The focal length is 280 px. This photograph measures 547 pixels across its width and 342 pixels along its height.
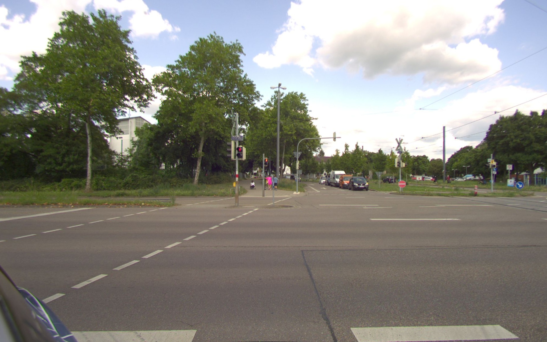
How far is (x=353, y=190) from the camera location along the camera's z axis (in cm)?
3262

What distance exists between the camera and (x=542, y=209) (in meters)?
12.8

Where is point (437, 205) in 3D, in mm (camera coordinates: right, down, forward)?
(8305, 1712, 14027)

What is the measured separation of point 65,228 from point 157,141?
26420 millimetres

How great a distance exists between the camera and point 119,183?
27123 millimetres

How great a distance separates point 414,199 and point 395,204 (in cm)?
605

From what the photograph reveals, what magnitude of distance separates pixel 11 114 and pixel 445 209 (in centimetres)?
3261

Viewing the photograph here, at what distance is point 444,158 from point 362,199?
47445mm

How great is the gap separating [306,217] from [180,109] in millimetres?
18066

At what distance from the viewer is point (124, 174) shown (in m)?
30.3

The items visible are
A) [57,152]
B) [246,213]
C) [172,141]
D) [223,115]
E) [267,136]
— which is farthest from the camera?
[267,136]

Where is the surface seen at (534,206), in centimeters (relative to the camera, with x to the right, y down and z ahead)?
(1311, 177, 1405)

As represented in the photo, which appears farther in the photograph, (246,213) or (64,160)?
(64,160)

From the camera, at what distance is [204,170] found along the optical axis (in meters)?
34.4

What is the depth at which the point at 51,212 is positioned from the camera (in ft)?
37.4

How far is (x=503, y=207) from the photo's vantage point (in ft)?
43.0

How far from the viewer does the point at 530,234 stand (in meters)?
6.70

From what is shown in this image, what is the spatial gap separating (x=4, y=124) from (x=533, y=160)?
6371cm

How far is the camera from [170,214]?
10.8 metres

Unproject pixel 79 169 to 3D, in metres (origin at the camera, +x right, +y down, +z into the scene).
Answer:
(-17.57, -0.08, 26.37)

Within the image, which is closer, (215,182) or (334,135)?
(334,135)

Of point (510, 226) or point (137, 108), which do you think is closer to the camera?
point (510, 226)

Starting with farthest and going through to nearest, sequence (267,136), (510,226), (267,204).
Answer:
(267,136) > (267,204) > (510,226)
